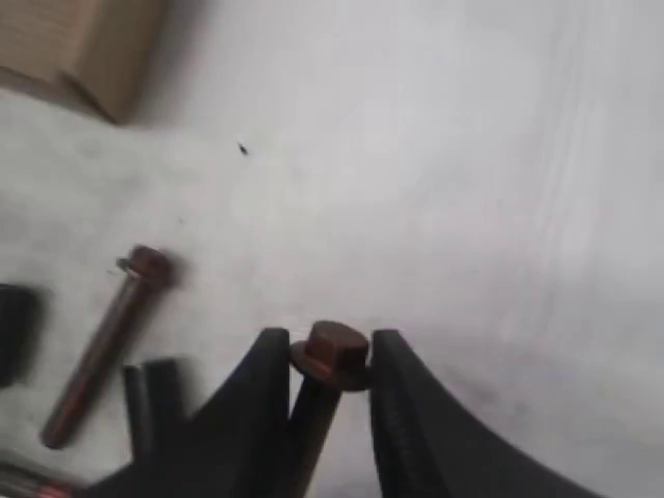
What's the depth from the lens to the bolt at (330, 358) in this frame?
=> Close to 12.0cm.
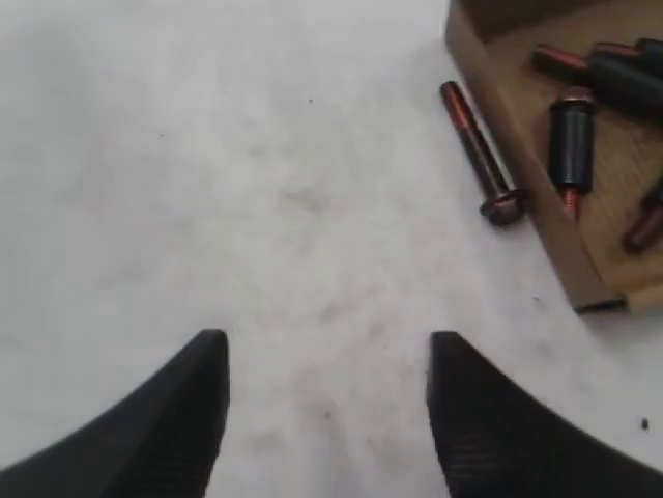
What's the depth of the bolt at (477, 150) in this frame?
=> Close to 23.2cm.
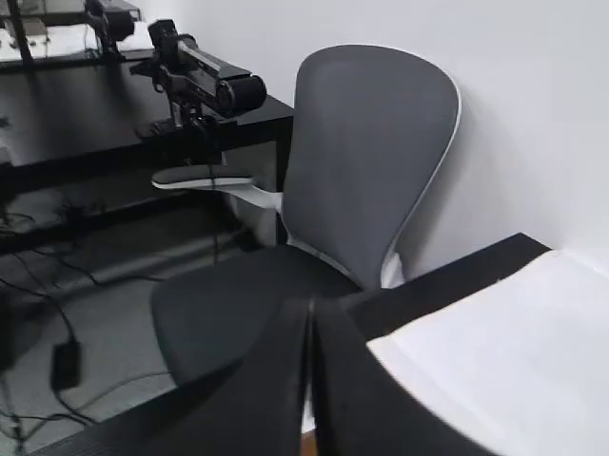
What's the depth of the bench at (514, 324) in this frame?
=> Close to 65.0cm.
